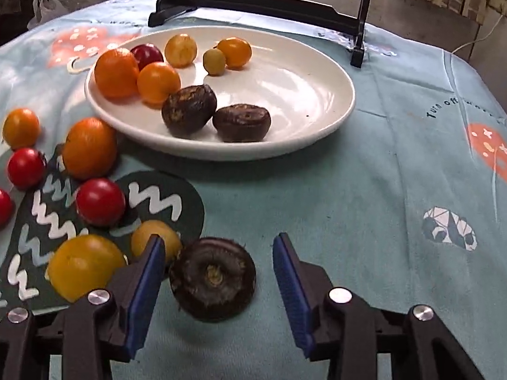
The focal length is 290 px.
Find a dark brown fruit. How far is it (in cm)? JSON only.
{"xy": [186, 110], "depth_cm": 20.8}
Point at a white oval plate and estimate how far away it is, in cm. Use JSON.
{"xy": [307, 93], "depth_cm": 28.4}
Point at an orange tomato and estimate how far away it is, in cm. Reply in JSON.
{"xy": [116, 72], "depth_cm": 23.1}
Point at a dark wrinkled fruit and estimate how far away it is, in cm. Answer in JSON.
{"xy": [213, 276], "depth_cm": 13.4}
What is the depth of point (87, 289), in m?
0.12
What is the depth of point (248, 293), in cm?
13.1
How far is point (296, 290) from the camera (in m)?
0.08
